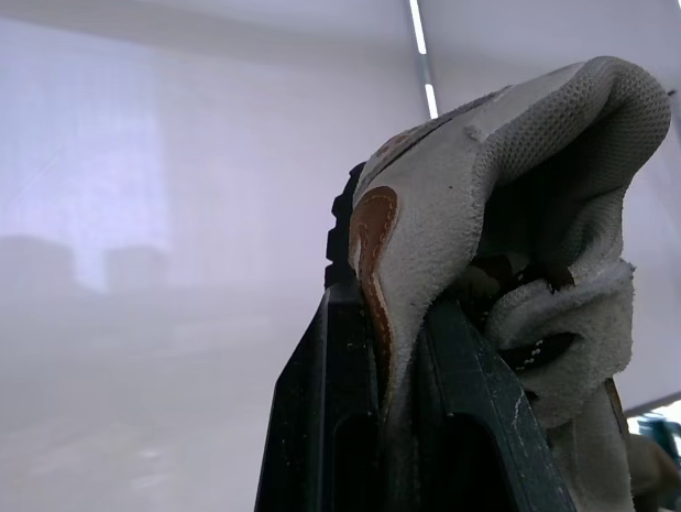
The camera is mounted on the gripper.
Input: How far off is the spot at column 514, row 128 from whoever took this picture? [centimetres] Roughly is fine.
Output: 8 cm
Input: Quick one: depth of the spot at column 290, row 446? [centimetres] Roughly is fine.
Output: 6 cm
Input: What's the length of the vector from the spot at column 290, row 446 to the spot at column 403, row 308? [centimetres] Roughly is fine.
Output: 3 cm
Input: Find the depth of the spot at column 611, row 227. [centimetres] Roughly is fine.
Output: 9 cm
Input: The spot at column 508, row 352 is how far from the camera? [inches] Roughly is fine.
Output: 3 in
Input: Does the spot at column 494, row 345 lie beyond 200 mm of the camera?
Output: No
